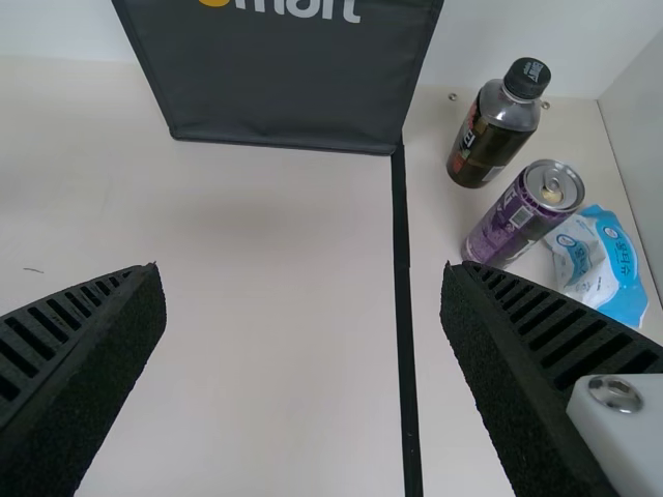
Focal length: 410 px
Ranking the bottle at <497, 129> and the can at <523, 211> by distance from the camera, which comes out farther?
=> the bottle
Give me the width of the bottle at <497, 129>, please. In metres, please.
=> ~0.069 metres
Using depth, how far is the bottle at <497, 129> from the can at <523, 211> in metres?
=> ~0.116 metres
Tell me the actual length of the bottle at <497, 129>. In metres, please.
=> ~0.167 metres
